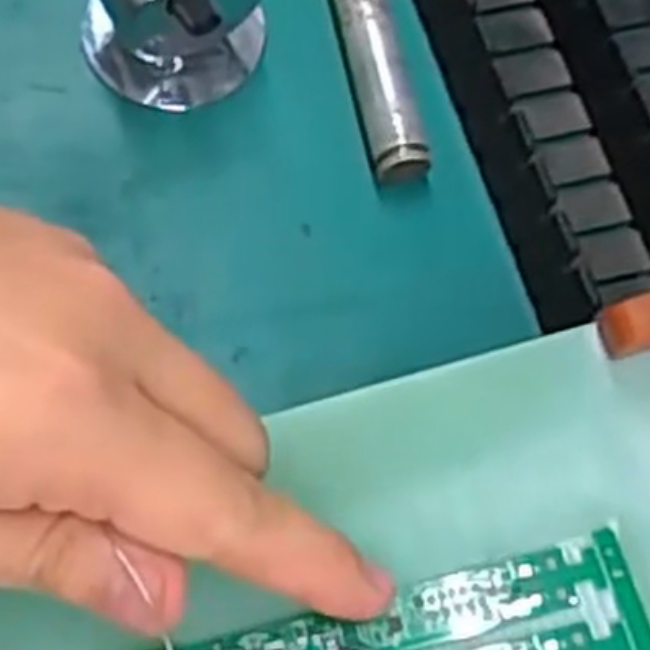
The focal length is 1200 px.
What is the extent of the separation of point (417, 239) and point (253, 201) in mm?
47

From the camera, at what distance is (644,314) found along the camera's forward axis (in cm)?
28.7

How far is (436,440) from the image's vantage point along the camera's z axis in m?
0.290

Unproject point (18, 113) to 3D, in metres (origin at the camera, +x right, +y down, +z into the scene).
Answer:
(-0.087, -0.061, 0.335)

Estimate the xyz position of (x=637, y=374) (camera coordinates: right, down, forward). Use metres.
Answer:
(0.072, 0.011, 0.295)

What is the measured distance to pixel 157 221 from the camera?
33.5 cm

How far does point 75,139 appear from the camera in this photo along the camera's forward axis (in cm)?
33.6

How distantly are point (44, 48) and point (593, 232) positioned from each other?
166mm

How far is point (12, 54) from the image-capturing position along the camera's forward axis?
1.123ft

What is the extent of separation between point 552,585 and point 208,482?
0.290 ft

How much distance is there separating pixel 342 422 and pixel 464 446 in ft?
0.095

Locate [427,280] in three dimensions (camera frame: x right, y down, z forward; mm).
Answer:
(28, -13, 339)

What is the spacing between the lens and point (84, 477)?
0.736 feet

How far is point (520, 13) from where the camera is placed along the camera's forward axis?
369mm

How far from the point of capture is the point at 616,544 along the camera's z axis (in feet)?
0.931

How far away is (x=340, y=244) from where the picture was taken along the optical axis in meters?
0.340
